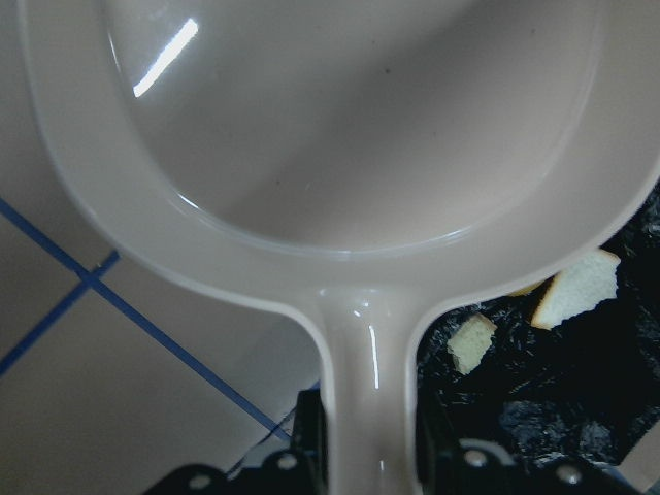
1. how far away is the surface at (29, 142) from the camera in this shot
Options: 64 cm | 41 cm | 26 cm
41 cm
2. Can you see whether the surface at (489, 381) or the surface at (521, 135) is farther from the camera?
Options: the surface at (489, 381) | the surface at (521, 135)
the surface at (489, 381)
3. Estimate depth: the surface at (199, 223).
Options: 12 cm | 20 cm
20 cm
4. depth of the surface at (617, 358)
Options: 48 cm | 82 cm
48 cm
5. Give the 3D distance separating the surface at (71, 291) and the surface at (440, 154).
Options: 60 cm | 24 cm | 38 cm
38 cm
